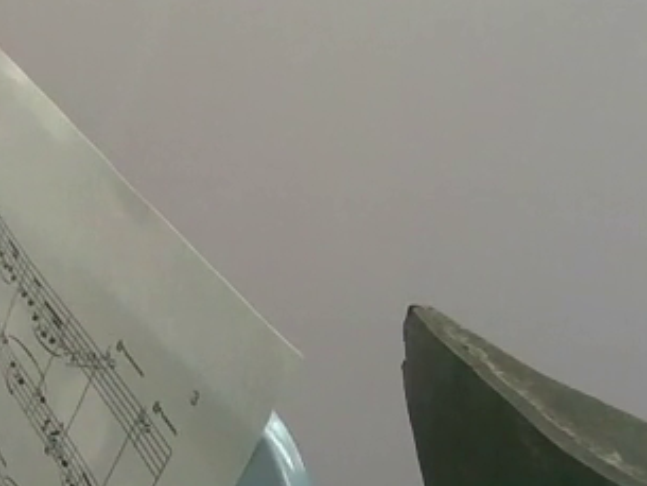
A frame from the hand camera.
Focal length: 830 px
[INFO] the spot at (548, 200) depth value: 0.62m.
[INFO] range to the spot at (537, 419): 0.10m.
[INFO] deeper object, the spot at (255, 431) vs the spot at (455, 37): The spot at (455, 37).
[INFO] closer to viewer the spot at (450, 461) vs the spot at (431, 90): The spot at (450, 461).
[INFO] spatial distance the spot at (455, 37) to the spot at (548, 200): 0.14m.
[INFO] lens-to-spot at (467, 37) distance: 0.63m.
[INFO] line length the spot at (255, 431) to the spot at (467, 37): 0.53m.
